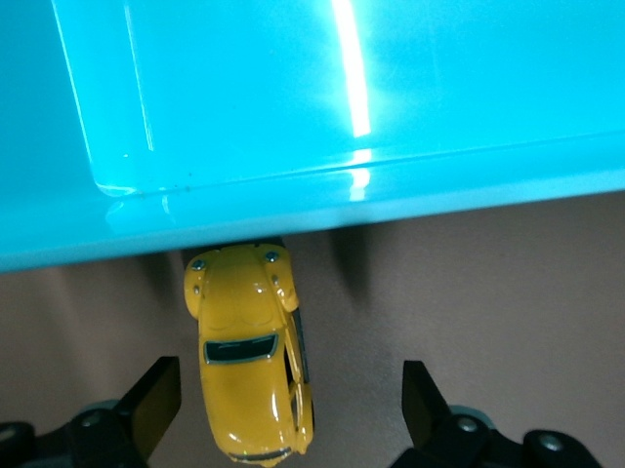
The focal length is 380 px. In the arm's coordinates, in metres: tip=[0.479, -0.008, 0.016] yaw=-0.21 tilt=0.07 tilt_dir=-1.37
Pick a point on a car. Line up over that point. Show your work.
Car: at (241, 299)
Going straight down, the gripper lands at: (291, 381)
Offset right in the picture ≈ -0.019 m
Offset up in the picture ≈ 0.038 m
Picture right, in the arm's axes = (cos(yaw), sin(yaw)) = (cos(-0.21), sin(-0.21)) = (0.978, -0.208)
Picture up, in the arm's axes = (-sin(yaw), cos(yaw)) = (0.208, 0.978)
Move = offset right * picture right + offset up * picture up = -0.019 * (0.978, -0.208) + 0.038 * (0.208, 0.978) = (-0.011, 0.041) m
Target = tip + move = (0.479, -0.008) + (-0.011, 0.041) = (0.468, 0.033) m
Length of the move = sqrt((-0.011)^2 + 0.041^2) = 0.042 m
Lined up to begin with (within 0.02 m)? 0.042 >= 0.02, so no
